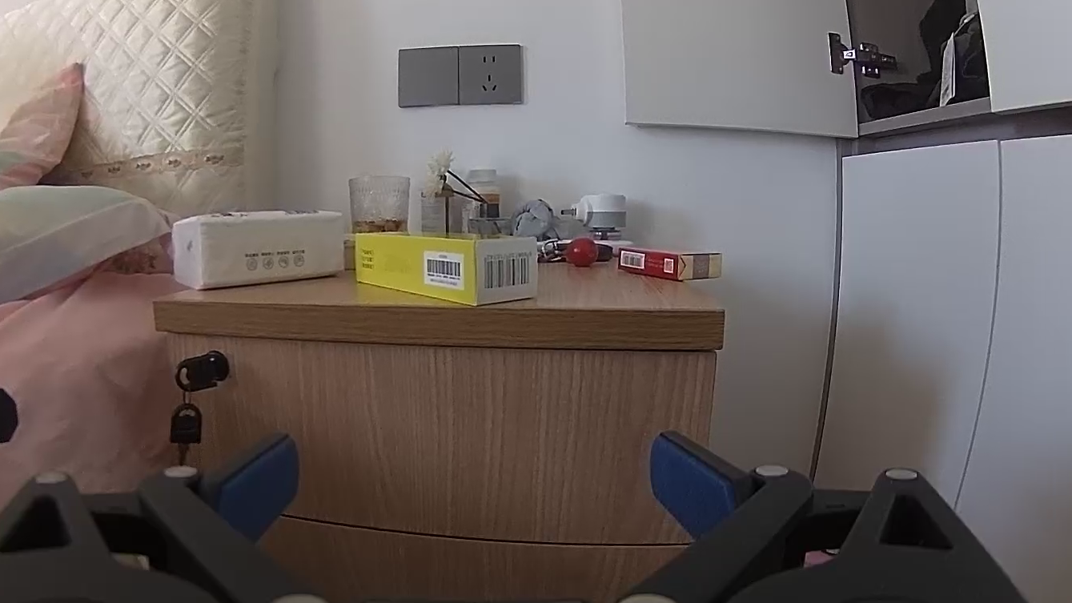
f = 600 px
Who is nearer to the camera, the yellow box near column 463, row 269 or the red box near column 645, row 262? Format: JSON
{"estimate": "yellow box"}

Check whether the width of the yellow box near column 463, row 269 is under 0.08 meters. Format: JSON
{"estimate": true}

